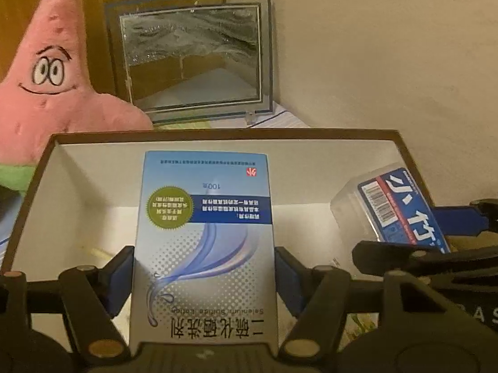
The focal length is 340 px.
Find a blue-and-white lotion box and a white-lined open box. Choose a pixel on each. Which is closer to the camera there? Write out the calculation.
Blue-and-white lotion box: pixel (205, 242), depth ~ 14.1 cm
White-lined open box: pixel (35, 197), depth ~ 25.8 cm
Comparison: 14.1 < 25.8
Closer: blue-and-white lotion box
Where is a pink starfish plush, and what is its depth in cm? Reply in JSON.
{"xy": [48, 86], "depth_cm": 31.4}
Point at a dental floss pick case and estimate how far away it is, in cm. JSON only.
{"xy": [388, 201], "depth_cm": 16.8}
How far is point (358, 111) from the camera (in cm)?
38.9
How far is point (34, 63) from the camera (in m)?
0.311
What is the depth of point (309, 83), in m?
0.441
